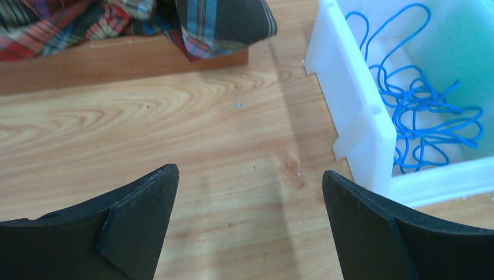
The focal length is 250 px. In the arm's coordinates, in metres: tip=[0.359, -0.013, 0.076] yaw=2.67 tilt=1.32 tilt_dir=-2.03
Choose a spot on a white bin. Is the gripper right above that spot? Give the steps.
White bin: at (450, 49)
Spot straight below the gripper: (254, 198)
Error right in the image ≈ 0.163 m
Error up in the image ≈ 0.114 m
Image right, in the arm's axes = (cos(yaw), sin(yaw)) = (cos(2.67), sin(2.67)) = (-0.891, 0.454)
Image up, in the arm's axes = (-sin(yaw), cos(yaw)) = (-0.454, -0.891)
Move = error right * image right + error up * image up = 0.163 * (-0.891, 0.454) + 0.114 * (-0.454, -0.891) = (-0.197, -0.028) m
Goal = tip + move = (0.359, -0.013) + (-0.197, -0.028) = (0.162, -0.041) m
Length of the move = sqrt((-0.197)^2 + (-0.028)^2) = 0.199 m
Lined up (within 0.02 m)? 0.199 >= 0.02, so no
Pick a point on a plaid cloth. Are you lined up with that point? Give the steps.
Plaid cloth: at (213, 27)
Spot straight below the gripper: (254, 198)
Error right in the image ≈ -0.029 m
Error up in the image ≈ 0.107 m
Image right, in the arm's axes = (cos(yaw), sin(yaw)) = (cos(2.67), sin(2.67)) = (-0.891, 0.454)
Image up, in the arm's axes = (-sin(yaw), cos(yaw)) = (-0.454, -0.891)
Move = error right * image right + error up * image up = -0.029 * (-0.891, 0.454) + 0.107 * (-0.454, -0.891) = (-0.023, -0.109) m
Goal = tip + move = (0.359, -0.013) + (-0.023, -0.109) = (0.336, -0.122) m
Length of the move = sqrt((-0.023)^2 + (-0.109)^2) = 0.111 m
Lined up (within 0.02 m)? 0.111 >= 0.02, so no
